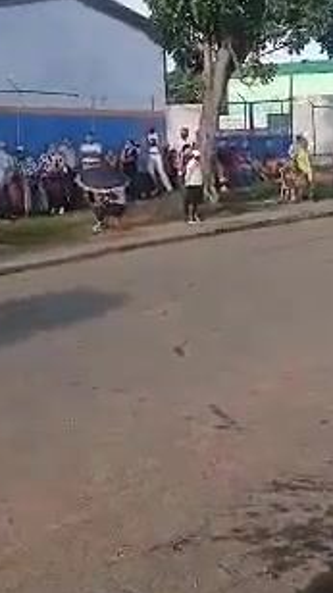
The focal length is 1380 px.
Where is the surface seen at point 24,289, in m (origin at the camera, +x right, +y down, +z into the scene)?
(-1.62, -0.08, 15.84)

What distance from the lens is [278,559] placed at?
18.2 ft

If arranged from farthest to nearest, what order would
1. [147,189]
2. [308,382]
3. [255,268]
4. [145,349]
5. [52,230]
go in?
1. [147,189]
2. [52,230]
3. [255,268]
4. [145,349]
5. [308,382]

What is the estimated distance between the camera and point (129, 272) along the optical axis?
17562 mm

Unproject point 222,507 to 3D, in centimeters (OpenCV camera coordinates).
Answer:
(25, 94, 627)

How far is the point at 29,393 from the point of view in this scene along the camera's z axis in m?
9.06

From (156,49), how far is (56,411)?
1157 inches

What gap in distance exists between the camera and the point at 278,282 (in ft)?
51.6

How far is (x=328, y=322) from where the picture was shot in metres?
12.1

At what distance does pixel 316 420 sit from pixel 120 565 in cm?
277

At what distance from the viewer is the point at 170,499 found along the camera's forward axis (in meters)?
6.41

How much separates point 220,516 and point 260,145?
3233 centimetres

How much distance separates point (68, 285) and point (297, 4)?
13.6m

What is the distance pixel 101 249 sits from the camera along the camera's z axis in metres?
20.8

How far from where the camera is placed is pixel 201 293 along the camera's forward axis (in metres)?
14.8

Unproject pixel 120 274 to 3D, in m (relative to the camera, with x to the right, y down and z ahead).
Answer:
(-0.58, -0.28, 17.37)

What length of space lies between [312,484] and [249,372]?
3073 millimetres

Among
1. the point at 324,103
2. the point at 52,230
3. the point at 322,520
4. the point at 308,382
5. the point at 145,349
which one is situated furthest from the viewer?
the point at 324,103

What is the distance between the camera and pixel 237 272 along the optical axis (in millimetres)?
17053

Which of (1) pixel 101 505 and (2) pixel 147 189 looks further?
(2) pixel 147 189

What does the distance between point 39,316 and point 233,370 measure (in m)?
3.88

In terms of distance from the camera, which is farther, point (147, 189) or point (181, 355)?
point (147, 189)

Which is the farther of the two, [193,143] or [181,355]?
[193,143]
